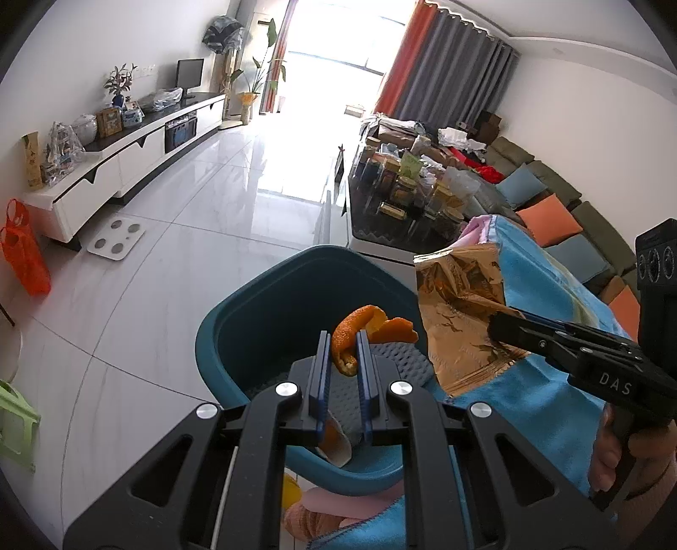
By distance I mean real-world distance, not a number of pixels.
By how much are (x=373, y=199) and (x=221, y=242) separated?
72.9 cm

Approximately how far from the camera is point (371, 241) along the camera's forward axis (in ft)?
2.646

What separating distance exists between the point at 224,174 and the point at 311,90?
246.3 cm

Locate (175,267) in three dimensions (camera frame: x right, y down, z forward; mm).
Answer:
(-707, -25, 943)

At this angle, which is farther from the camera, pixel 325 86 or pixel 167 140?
pixel 325 86

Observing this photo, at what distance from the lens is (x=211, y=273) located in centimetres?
99.3

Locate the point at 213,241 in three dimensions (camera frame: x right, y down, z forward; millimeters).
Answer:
(-614, -153, 1127)

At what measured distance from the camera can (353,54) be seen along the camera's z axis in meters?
2.636

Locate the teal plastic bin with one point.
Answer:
(237, 313)

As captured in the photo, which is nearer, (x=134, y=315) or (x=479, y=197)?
(x=134, y=315)

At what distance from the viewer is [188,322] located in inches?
31.65

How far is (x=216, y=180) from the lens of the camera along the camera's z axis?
1.512 metres

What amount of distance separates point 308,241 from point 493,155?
232.7cm

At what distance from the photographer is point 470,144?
2.408 m

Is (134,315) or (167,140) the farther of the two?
(167,140)

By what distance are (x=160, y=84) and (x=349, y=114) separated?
8.937 feet

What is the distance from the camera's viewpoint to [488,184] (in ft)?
6.366

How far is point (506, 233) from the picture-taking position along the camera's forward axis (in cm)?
32.8
